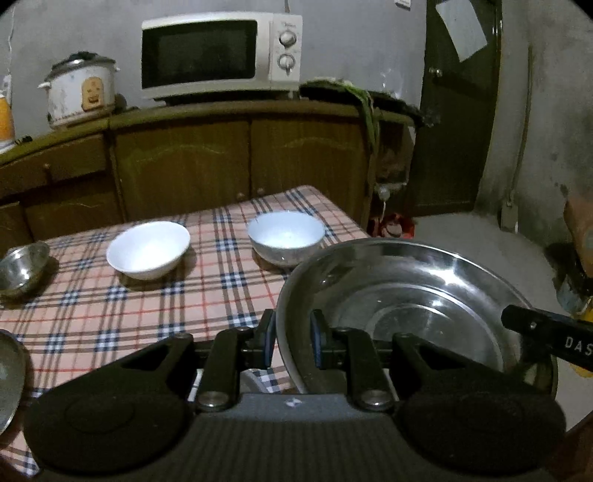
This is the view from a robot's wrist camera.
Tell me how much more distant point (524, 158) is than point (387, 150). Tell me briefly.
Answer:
Roughly 1.8 ft.
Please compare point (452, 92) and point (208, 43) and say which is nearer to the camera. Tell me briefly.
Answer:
Going with point (208, 43).
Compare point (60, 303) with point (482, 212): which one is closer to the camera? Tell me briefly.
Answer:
It's point (60, 303).
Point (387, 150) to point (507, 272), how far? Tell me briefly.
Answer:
Approximately 3.5 ft.
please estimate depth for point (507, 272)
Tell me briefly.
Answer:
Roughly 4.2 ft.
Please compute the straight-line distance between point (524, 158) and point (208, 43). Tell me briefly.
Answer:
The distance is about 7.4 ft.
